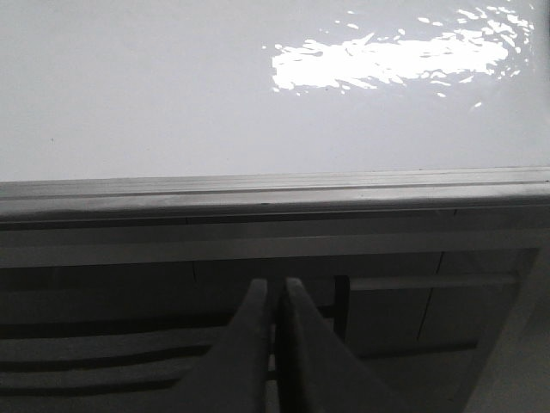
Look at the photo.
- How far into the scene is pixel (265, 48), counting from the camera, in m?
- about 0.26 meters
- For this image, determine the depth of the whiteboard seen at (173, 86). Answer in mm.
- about 253 millimeters
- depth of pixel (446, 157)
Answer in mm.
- about 250 millimeters
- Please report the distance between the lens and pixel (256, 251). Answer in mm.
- about 269 millimeters
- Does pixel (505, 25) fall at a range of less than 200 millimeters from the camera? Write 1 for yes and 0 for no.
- 0
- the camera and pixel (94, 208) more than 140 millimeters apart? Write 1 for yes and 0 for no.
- 1
